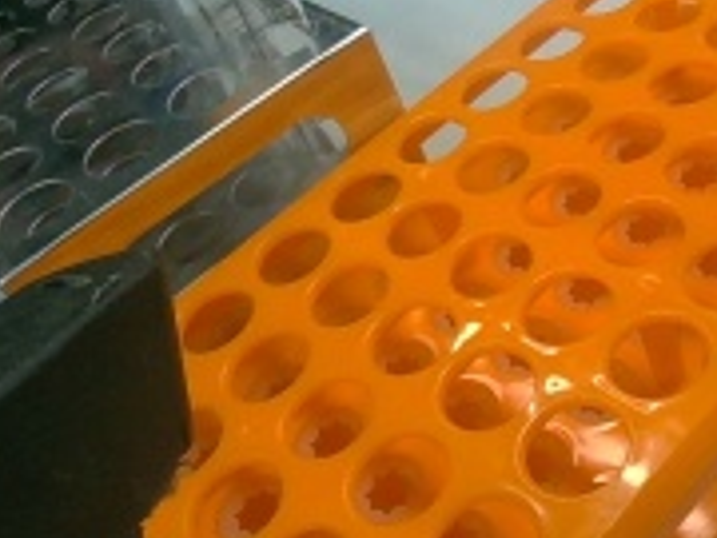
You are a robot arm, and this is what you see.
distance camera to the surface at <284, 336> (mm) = 190
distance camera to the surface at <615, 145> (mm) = 197
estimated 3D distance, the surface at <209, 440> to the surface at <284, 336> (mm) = 26
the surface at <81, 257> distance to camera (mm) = 204
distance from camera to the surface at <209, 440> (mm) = 184
